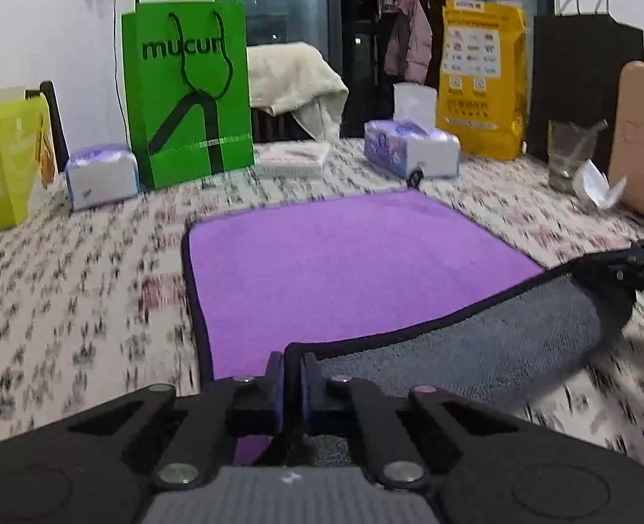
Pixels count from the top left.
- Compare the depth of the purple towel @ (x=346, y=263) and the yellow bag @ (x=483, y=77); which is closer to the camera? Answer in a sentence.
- Of the two, the purple towel @ (x=346, y=263) and the yellow bag @ (x=483, y=77), the one nearest the camera is the purple towel.
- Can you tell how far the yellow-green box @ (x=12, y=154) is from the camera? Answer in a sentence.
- From the viewpoint of this photo, the yellow-green box @ (x=12, y=154) is 37.6 centimeters away.
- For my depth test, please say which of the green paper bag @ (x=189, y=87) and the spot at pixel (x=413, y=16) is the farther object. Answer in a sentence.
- Comparing the spot at pixel (x=413, y=16) and the green paper bag @ (x=189, y=87), the more distant object is the spot at pixel (x=413, y=16).
